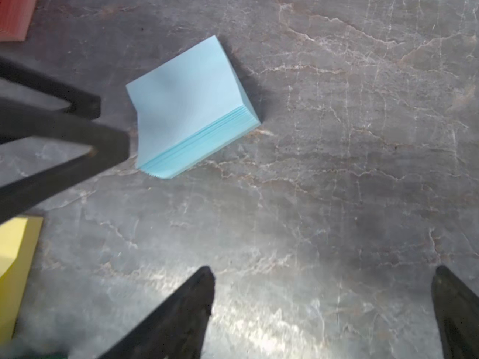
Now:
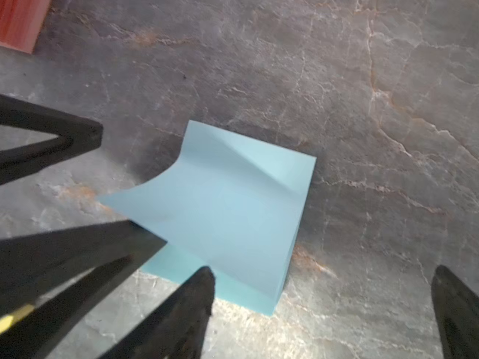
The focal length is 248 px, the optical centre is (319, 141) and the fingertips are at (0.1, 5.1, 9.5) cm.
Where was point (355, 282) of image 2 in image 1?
[287, 135]
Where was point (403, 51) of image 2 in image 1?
out of view
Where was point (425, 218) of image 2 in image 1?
[331, 78]
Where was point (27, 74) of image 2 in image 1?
[22, 55]
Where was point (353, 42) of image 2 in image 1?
out of view
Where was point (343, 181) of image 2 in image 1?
[268, 69]
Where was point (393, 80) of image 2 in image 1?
out of view
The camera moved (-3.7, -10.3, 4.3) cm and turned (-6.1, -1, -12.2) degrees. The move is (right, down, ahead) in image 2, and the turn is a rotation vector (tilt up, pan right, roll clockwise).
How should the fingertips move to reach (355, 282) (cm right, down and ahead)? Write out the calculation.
Same point in image 1: (287, 135)
Lens distortion: small
With the camera's turn undone = (287, 135) rotated by (6.1, 1, 12.2) degrees = (296, 102)
Shift in y = 102 − 282 = -180 px
Pixels from centre = 102 − 141 = -39 px
Depth = (focal length × move down − pixels from centre × move ahead) ÷ shift = (248 × (-10.3) − (-39) × 4.3) ÷ (-180) = (-2554.4 − (-167.7)) ÷ (-180) = -2386.7 ÷ (-180) = 13.3 cm
Right of the camera ≈ 1.9 cm
Down from the camera ≈ 7.1 cm
Offset = (right, down, depth) − fingertips = (1.9, 7.1, 13.3) − (0.1, 5.1, 9.5) = (1.8, 2.0, 3.8) cm
Between the fingers? no
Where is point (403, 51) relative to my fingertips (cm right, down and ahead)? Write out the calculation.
Same point in image 1: out of view, so can't triangulate
Depth ≈ 15.4 cm
Right of the camera ≈ 5.2 cm
Down from the camera ≈ -5.2 cm
Offset = (right, down, depth) − fingertips = (5.2, -5.2, 15.4) − (0.1, 5.1, 9.5) = (5.1, -10.3, 5.9) cm
Between the fingers? no
